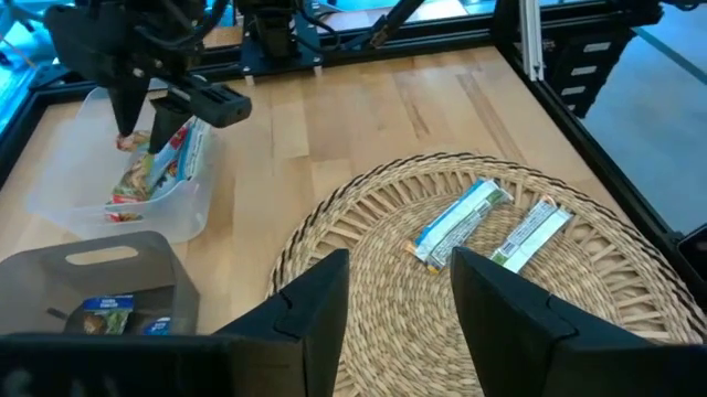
Q1. Which is the more distant of point <51, 85> and point <87, 182>?
A1. point <51, 85>

Q2. Which of point <314, 193> and point <124, 298> is the camera farther from?
A2. point <314, 193>

Q3. Give me the range from the camera to point <28, 182>.
A3. 44.1 cm

Q4. What distance separates point <499, 149> from the camera?
A4. 44.6 cm

